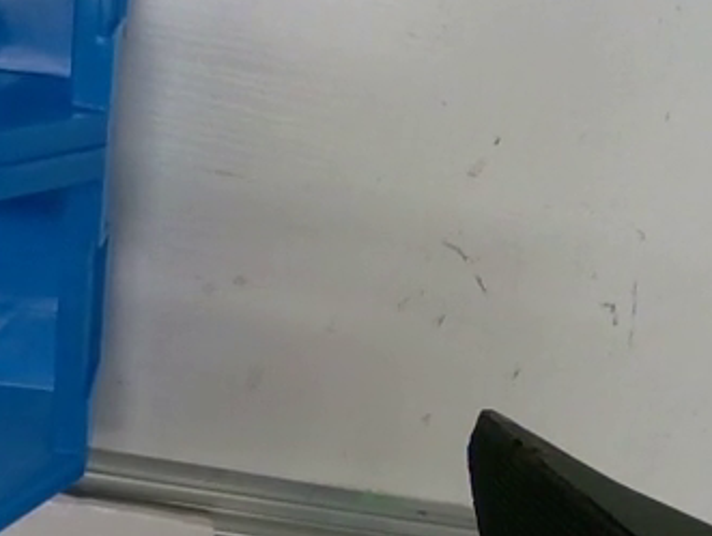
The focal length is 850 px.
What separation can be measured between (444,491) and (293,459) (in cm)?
8.6

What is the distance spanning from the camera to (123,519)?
1.417 ft

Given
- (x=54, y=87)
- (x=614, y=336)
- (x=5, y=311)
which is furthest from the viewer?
(x=614, y=336)

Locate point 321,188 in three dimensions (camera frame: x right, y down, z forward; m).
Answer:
(-0.016, -0.036, 0.387)

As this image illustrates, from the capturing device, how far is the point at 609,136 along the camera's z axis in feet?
1.310

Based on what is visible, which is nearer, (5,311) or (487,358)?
(5,311)

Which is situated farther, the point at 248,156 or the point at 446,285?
the point at 446,285

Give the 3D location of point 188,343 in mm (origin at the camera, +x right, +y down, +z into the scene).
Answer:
(-82, 37, 405)

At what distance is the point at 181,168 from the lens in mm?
374

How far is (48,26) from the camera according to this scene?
34.1 cm

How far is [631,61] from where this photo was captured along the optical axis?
0.388 metres

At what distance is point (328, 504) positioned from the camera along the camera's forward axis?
45.3cm

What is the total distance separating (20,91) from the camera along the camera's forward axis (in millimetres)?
315

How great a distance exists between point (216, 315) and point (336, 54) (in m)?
0.132

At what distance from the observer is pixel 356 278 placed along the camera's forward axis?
40.6 centimetres

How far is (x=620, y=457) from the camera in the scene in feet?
1.530

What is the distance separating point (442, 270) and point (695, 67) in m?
0.139

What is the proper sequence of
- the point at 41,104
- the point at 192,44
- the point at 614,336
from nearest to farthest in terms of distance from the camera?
the point at 41,104 → the point at 192,44 → the point at 614,336

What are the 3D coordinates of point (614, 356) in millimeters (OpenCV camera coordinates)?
(130, 45, 443)

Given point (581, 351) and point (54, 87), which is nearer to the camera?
point (54, 87)

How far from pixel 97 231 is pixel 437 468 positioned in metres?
0.229

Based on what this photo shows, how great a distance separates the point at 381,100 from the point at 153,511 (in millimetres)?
242

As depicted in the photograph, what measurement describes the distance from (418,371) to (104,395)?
0.521 feet
